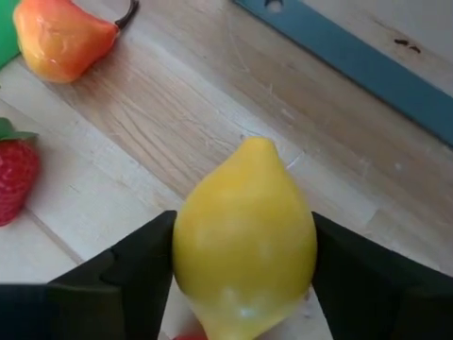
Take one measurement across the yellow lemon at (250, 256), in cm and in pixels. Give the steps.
Real size: about 4.6 cm
Endpoints: (204, 179), (286, 317)
Size in the image = sqrt((286 - 204)^2 + (317 - 179)^2) = 161 px
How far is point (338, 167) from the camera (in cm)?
11.7
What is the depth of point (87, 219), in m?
0.124
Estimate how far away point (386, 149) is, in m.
0.116
